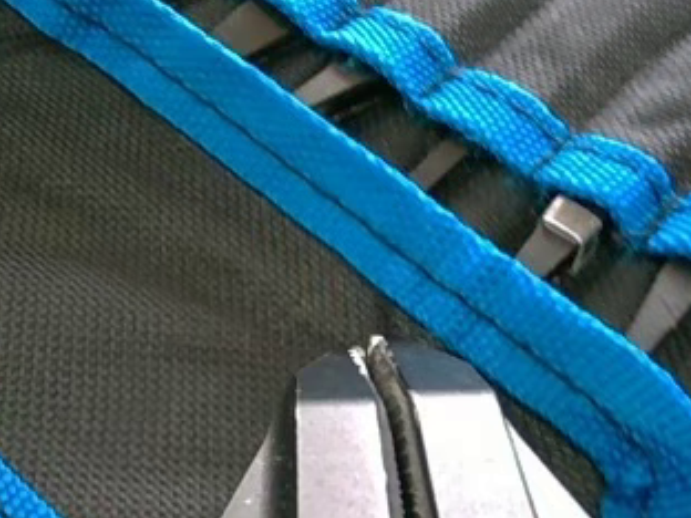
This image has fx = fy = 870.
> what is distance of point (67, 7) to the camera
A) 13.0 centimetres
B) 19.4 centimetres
A) 13.0 centimetres
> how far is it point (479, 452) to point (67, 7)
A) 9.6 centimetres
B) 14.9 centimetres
A) 9.6 centimetres
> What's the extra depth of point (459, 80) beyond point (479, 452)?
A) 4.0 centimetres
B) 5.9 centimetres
B) 5.9 centimetres
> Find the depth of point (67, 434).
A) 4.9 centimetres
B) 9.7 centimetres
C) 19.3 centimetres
B) 9.7 centimetres
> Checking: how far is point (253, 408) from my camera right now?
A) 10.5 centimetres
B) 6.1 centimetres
A) 10.5 centimetres
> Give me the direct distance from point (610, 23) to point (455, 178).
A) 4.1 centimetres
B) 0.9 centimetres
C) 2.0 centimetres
A) 4.1 centimetres
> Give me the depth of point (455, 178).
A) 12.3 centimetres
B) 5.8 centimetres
A) 12.3 centimetres
